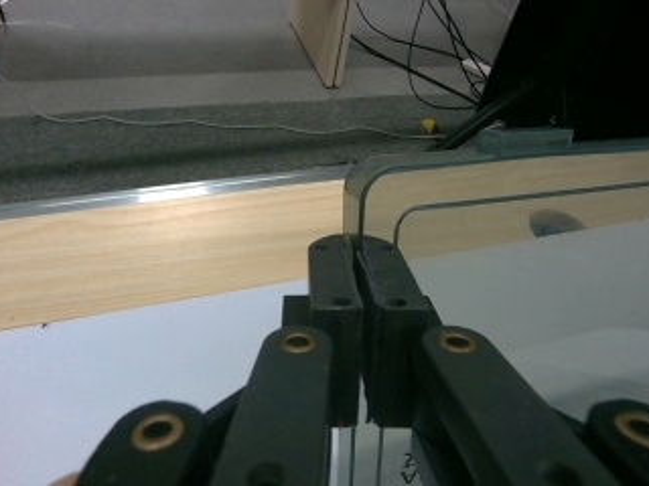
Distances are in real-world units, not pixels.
How far is it from point (25, 45) over to point (185, 43)? Roughly is fine. Spell it out.
=> Forty-three centimetres
How far is it from point (347, 379) over to point (120, 377)? Roughly is fine. Spell it out.
=> Twenty-seven centimetres
How far is it from point (138, 25) over to point (364, 272)? Roughly is fine. Spell it out.
=> One hundred forty-four centimetres
Quick one: depth of point (120, 377)? Roughly is fine. Spell it out.
=> Thirty centimetres
